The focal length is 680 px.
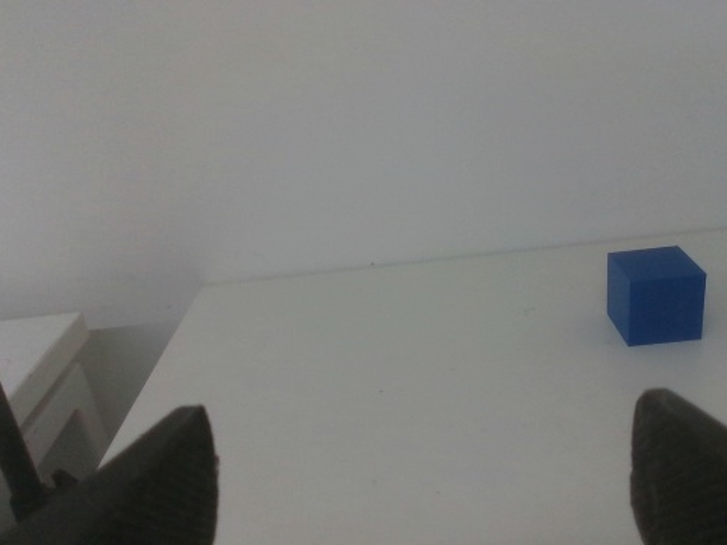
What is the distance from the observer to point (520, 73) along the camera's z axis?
574 millimetres

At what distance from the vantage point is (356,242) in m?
0.642

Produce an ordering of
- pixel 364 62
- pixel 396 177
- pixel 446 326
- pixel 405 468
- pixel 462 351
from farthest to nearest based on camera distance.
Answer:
pixel 396 177 → pixel 364 62 → pixel 446 326 → pixel 462 351 → pixel 405 468

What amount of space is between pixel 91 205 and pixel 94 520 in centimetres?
59.7

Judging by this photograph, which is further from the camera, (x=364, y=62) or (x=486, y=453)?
(x=364, y=62)

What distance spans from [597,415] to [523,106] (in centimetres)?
29.0

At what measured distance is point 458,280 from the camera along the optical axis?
60.7cm

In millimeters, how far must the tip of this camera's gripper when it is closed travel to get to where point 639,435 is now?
35

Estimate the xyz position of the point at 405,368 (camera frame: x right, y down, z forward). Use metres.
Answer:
(0.030, 0.069, 0.487)

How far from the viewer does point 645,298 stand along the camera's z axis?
17.76 inches

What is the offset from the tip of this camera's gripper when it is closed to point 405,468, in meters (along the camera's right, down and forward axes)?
(0.012, 0.081, 0.273)

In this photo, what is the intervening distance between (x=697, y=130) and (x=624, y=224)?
102mm

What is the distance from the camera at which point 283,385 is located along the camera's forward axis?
49.0 centimetres

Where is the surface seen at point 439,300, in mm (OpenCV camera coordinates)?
(64, 24, 575)

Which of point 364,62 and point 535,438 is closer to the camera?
point 535,438

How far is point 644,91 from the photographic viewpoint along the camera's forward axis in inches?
22.73

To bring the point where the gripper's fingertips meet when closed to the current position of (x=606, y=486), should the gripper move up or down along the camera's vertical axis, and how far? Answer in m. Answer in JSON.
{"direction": "down", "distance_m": 0.082}

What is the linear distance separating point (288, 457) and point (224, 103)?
31.8 cm

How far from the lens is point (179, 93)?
590 millimetres

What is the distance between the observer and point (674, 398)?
109 mm

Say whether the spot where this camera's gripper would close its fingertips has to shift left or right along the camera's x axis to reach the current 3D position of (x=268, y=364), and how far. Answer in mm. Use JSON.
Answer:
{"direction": "left", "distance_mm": 82}

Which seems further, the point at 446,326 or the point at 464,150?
the point at 464,150

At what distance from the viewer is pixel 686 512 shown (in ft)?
0.319

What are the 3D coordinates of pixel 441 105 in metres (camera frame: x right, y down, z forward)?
(0.067, -0.144, 0.587)

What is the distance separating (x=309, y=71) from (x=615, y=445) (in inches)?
14.99

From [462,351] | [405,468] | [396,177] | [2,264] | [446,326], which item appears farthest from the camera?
[2,264]
